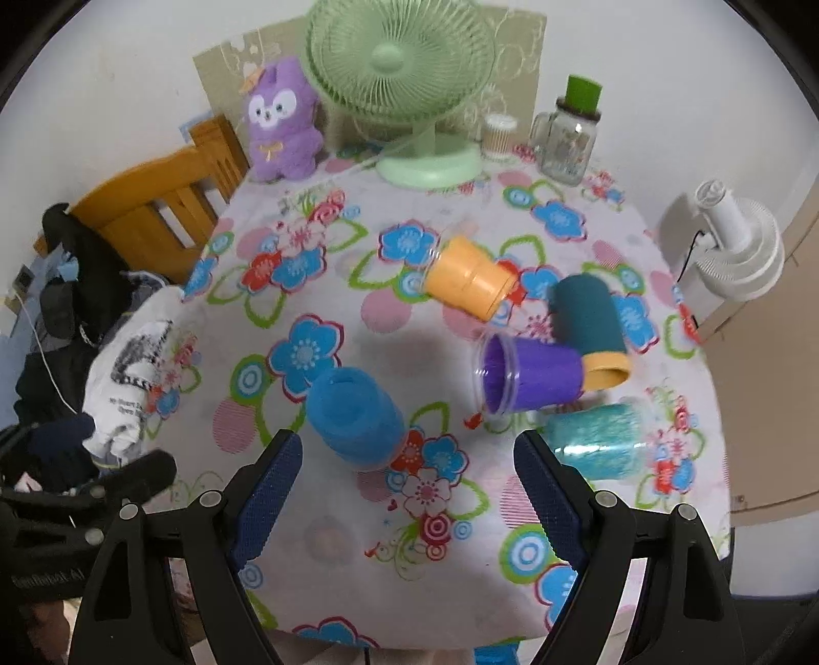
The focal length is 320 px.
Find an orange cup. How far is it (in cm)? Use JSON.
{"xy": [461, 278], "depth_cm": 27.5}
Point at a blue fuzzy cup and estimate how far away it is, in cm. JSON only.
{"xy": [357, 419], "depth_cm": 19.8}
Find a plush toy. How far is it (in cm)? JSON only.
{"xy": [285, 141], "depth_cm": 39.7}
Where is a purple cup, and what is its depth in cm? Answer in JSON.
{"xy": [518, 372], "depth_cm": 21.4}
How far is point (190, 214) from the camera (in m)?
0.57
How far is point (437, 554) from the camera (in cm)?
22.3
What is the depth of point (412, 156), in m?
0.43
